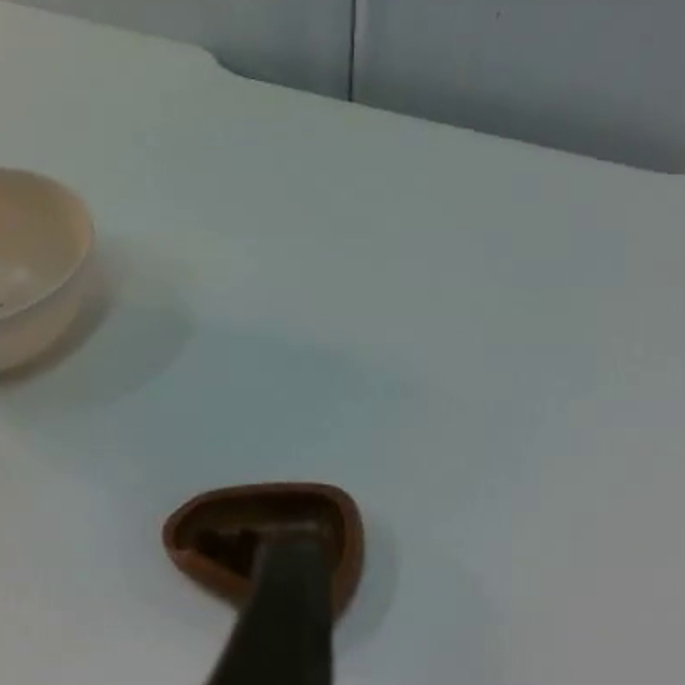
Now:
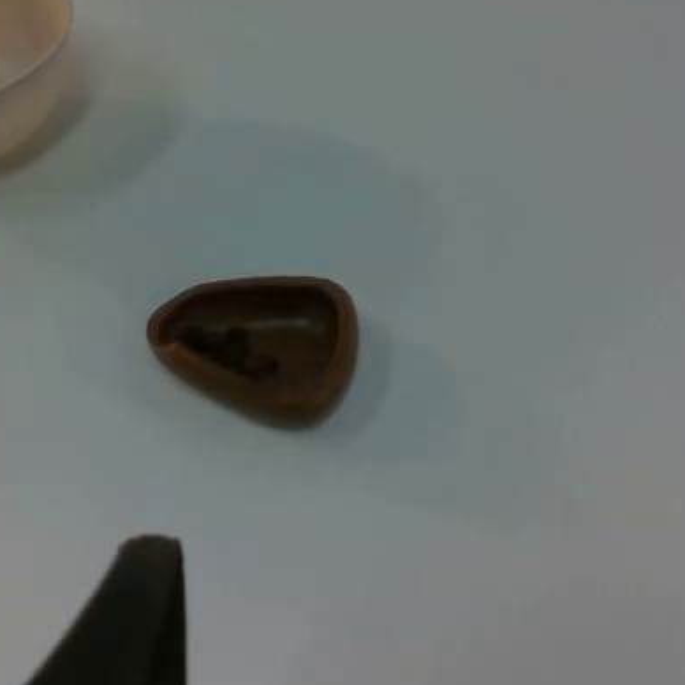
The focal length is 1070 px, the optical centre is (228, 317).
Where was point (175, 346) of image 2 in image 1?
[189, 551]
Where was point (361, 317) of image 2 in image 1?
[366, 520]
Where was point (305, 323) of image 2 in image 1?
[313, 525]
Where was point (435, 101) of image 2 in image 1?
[431, 302]
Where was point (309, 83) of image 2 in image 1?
[312, 285]
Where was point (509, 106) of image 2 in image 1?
[501, 307]
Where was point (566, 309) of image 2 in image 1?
[561, 508]
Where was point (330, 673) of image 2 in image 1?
out of view
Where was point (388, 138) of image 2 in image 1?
[388, 338]
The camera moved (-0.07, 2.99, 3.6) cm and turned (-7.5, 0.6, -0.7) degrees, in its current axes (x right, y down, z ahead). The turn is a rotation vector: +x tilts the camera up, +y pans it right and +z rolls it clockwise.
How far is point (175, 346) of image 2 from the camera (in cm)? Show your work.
In image 1: (189, 551)
Lens distortion: small
Corrected for the turn = (189, 551) rotated by (7.5, -0.6, 0.7) degrees = (177, 407)
Shift in y = 407 − 346 = 61 px
Pixels from centre = 407 − 317 = 90 px
Depth = (focal length × move down − pixels from centre × move ahead) ÷ shift = (1070 × 2.99 − 90 × 3.6) ÷ 61 = (3199.3 − 324) ÷ 61 = 2875.3 ÷ 61 = 47.1 cm
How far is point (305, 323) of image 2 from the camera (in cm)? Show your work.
In image 1: (313, 525)
Lens distortion: small
Corrected for the turn = (313, 525) rotated by (7.5, -0.6, 0.7) degrees = (299, 383)
Shift in y = 383 − 323 = 60 px
Pixels from centre = 383 − 317 = 66 px
Depth = (focal length × move down − pixels from centre × move ahead) ÷ shift = (1070 × 2.99 − 66 × 3.6) ÷ 60 = (3199.3 − 237.6) ÷ 60 = 2961.7 ÷ 60 = 49.4 cm
